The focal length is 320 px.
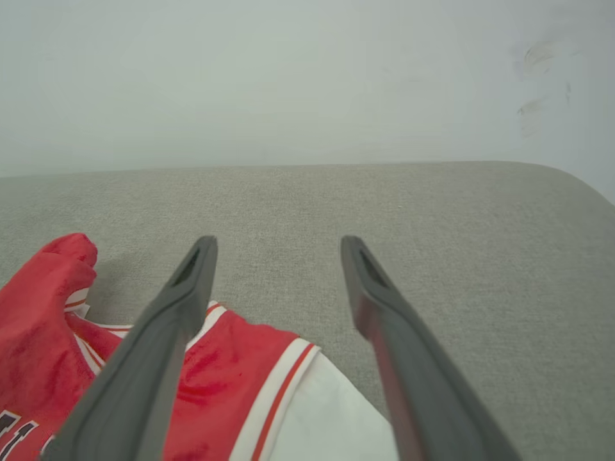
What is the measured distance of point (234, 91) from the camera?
54.5cm

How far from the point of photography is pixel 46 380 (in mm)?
179

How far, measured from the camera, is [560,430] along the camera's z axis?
19.5cm

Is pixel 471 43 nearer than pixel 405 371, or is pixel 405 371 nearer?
pixel 405 371

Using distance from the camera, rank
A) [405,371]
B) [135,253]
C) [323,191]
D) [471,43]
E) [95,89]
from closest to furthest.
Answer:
[405,371] → [135,253] → [323,191] → [471,43] → [95,89]

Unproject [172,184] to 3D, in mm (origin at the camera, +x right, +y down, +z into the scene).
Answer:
(-190, -66, 423)

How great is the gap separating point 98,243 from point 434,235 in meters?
0.353

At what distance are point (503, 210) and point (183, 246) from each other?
1.136 feet

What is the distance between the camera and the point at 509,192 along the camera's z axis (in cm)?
39.0

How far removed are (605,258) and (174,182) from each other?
48.9 centimetres

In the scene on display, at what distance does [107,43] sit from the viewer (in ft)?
1.616

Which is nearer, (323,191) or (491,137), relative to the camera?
(323,191)

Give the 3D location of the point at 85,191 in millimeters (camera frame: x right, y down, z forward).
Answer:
(-321, -57, 418)

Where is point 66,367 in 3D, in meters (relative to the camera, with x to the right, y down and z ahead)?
(-0.157, 0.090, 0.186)

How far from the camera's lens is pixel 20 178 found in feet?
1.578

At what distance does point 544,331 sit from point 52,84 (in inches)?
31.63

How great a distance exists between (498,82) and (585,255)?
1.163ft

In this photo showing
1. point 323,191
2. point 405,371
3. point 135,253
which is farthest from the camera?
point 323,191

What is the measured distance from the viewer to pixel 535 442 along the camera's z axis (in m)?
0.191

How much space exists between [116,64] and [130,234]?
0.379 metres

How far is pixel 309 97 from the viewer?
0.551 metres

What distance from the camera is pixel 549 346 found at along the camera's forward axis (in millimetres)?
236
